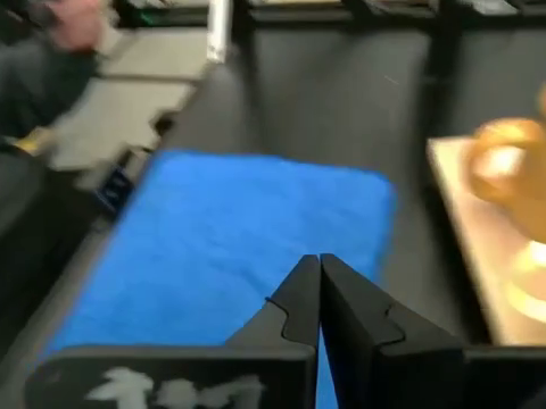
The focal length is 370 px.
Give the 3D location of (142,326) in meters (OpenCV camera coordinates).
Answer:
(-0.115, 0.108, 0.323)

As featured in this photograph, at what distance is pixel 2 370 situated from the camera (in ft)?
1.058

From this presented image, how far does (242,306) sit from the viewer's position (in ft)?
1.060

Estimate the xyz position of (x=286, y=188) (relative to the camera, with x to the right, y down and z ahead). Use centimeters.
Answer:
(1.5, -1.8, 40.6)

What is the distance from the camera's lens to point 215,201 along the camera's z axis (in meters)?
0.406

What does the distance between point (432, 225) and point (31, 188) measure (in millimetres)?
692

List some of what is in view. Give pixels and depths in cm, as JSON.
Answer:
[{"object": "blue cloth", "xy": [246, 238], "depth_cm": 37.0}]

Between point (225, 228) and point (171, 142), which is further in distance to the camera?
point (171, 142)

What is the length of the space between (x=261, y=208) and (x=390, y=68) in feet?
0.986

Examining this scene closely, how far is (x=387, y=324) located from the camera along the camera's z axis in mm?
63

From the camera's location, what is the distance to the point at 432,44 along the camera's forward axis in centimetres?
54.4

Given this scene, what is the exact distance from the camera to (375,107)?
0.472 metres

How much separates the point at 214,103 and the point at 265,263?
278mm

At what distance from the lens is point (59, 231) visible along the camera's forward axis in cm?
71.4

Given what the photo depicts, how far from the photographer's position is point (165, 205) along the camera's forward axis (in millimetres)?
412

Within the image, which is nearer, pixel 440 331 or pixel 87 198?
pixel 440 331

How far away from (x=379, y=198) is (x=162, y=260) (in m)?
0.230

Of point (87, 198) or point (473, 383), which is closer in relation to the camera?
point (473, 383)
